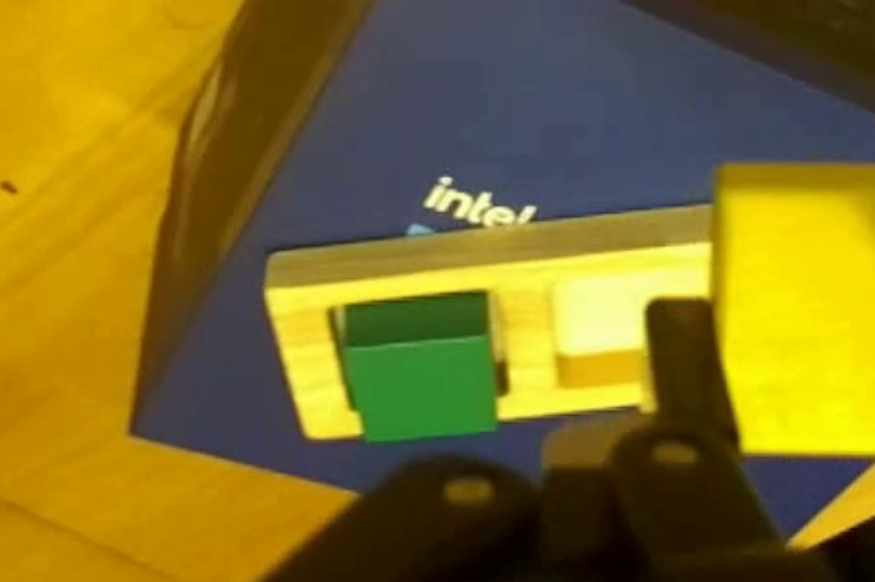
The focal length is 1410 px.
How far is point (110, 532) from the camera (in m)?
0.59
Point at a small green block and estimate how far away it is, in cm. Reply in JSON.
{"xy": [424, 369], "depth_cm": 31.4}
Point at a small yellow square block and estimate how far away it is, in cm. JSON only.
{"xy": [843, 307], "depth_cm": 16.1}
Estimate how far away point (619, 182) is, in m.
0.32
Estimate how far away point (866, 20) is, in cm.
34.6
